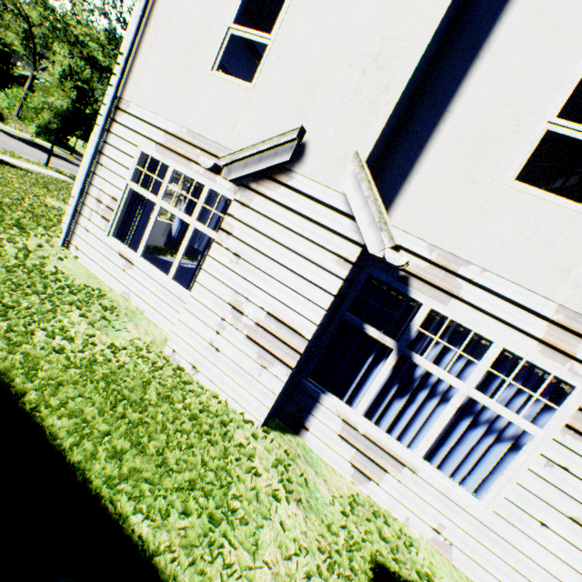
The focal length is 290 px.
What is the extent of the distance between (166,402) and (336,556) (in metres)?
2.52

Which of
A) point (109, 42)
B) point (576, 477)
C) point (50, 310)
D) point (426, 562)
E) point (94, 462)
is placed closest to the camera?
point (94, 462)

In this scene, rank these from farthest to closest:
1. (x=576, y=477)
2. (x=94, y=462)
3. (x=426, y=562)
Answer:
(x=426, y=562) → (x=576, y=477) → (x=94, y=462)

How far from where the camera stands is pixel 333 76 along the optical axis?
3.71 m

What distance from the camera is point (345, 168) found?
366cm

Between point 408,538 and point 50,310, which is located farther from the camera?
point 50,310

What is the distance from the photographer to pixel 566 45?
3.32 m

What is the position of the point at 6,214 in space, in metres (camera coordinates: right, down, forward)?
(-6.75, -1.83, 6.91)

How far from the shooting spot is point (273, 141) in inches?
150

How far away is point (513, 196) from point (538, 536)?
4.07 m

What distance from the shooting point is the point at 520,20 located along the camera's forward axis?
3.47m

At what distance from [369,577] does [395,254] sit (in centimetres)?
330

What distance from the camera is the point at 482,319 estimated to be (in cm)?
365

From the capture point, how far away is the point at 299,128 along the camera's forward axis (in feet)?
12.1

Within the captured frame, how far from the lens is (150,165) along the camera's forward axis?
5969 millimetres

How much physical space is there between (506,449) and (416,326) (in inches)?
76.4

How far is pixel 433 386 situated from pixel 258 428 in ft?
8.36

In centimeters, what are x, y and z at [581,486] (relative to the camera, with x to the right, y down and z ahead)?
(332, 224, 332)

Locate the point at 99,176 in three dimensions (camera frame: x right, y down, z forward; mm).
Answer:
(-4057, -2419, 6168)

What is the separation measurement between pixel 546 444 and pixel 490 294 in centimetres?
185

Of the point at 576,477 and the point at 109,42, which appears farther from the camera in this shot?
the point at 109,42

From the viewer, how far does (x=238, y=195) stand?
4234 millimetres

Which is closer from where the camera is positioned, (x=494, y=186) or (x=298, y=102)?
(x=494, y=186)
